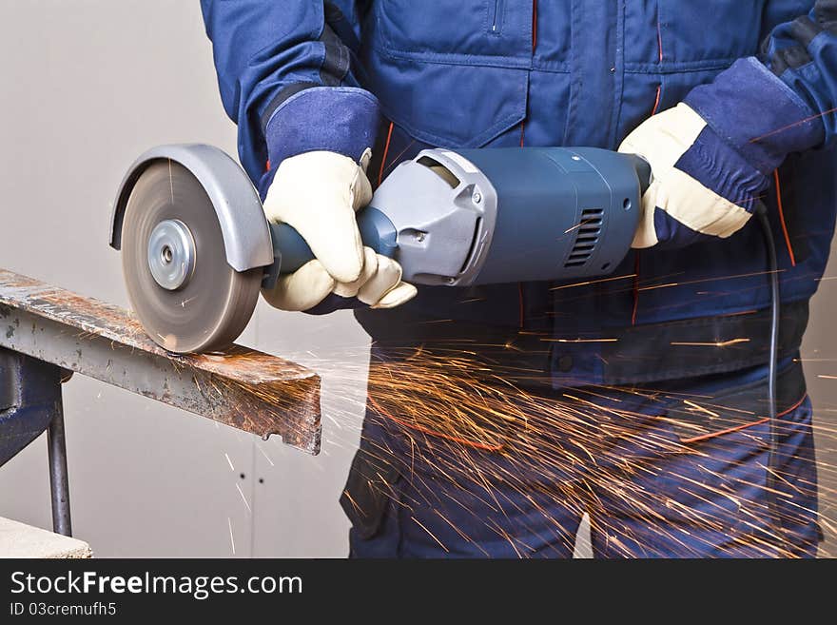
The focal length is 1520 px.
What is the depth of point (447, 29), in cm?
145.4
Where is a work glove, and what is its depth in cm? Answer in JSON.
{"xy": [716, 155], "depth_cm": 142.6}
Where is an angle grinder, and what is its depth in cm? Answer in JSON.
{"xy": [403, 221], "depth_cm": 129.9}
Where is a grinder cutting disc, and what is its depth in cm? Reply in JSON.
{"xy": [183, 263], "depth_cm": 122.5}
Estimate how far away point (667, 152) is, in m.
1.432
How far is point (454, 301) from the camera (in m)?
1.526
